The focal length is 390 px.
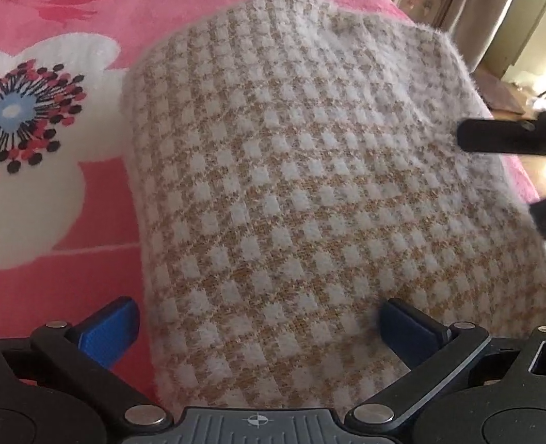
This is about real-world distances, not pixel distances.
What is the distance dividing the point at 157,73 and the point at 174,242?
9.5 centimetres

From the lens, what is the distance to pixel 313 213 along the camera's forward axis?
15.0 centimetres

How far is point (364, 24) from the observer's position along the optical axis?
0.717 ft

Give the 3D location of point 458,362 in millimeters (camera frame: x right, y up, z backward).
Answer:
(42, -32, -76)

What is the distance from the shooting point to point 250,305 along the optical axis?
135 mm

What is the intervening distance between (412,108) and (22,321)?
235 millimetres

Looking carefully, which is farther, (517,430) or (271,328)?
(271,328)

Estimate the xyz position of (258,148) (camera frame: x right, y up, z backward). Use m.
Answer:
(-0.006, 0.030, -0.158)

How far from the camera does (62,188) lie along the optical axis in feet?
0.684

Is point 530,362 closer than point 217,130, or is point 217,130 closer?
point 530,362

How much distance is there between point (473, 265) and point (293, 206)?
0.294 ft

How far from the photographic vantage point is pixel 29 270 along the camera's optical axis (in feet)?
0.583

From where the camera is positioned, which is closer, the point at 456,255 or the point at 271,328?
the point at 271,328

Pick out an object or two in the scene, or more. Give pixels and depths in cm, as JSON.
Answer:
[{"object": "folded tan-and-white houndstooth sweater", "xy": [300, 193], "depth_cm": 15.2}]

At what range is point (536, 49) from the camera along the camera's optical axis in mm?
1338

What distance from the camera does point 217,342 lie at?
13.0cm

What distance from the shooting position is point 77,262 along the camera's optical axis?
0.187m

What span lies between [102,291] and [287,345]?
107 mm
